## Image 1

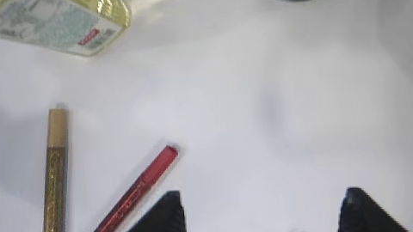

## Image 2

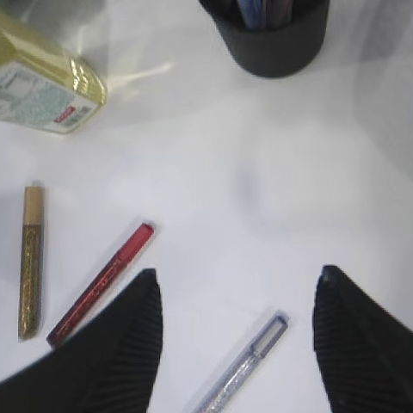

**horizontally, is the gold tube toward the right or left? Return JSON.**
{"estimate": "left"}

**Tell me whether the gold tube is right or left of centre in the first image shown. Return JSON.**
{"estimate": "left"}

